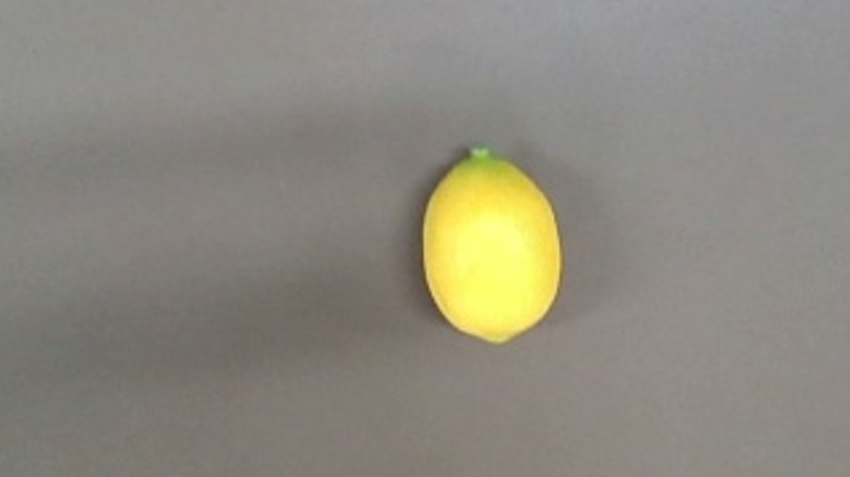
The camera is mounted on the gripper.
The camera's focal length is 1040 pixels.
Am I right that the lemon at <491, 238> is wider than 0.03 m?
yes
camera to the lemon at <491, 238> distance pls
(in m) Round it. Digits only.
0.46
